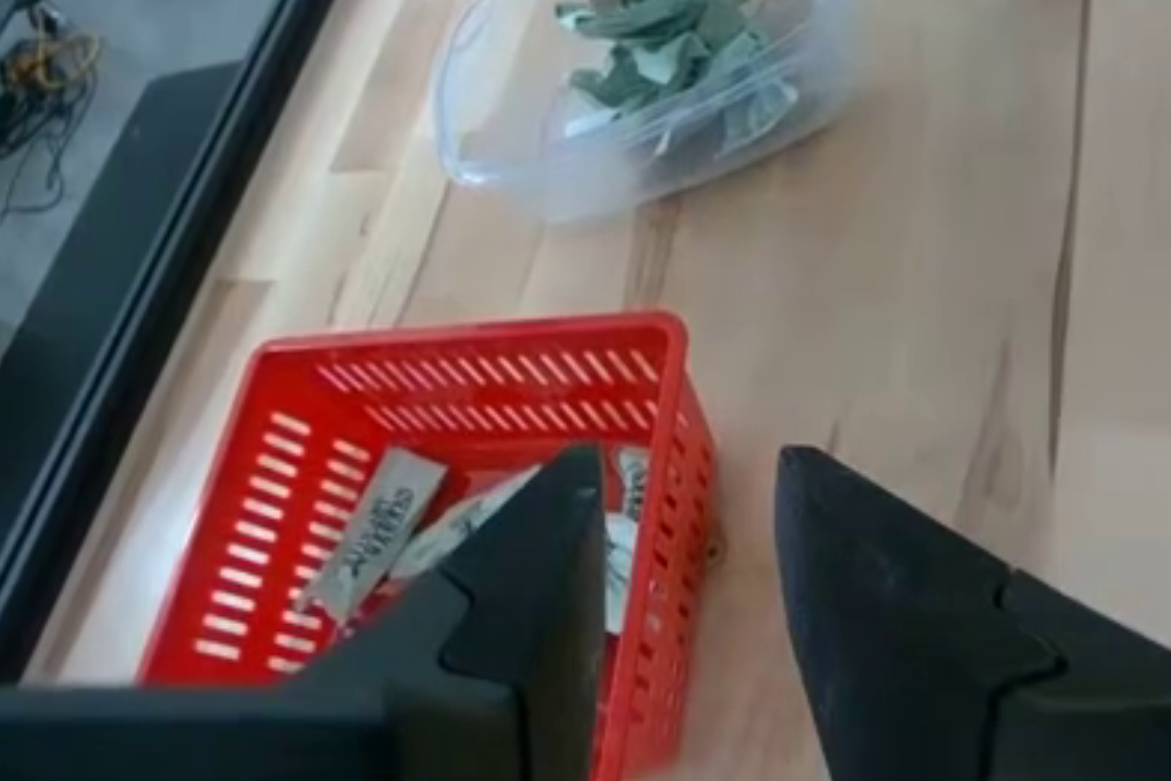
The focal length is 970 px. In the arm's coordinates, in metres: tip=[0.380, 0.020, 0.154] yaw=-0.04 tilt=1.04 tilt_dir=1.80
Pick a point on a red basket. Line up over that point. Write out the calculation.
Red basket: pixel (481, 394)
Going straight down, the gripper lands at: (923, 752)
Error right in the picture: about -0.104 m
Error up in the picture: about 0.103 m
Picture right, in the arm's axes = (cos(yaw), sin(yaw)) = (cos(-0.04), sin(-0.04)) = (0.999, -0.040)
Picture up, in the arm's axes = (-sin(yaw), cos(yaw)) = (0.040, 0.999)
Move = error right * picture right + error up * picture up = -0.104 * (0.999, -0.040) + 0.103 * (0.040, 0.999) = (-0.100, 0.107) m
New position = tip + move = (0.380, 0.020) + (-0.100, 0.107) = (0.280, 0.127) m
Distance to move = sqrt((-0.100)^2 + 0.107^2) = 0.146 m
Lined up before moving (within 0.02 m)? 0.146 >= 0.02, so no
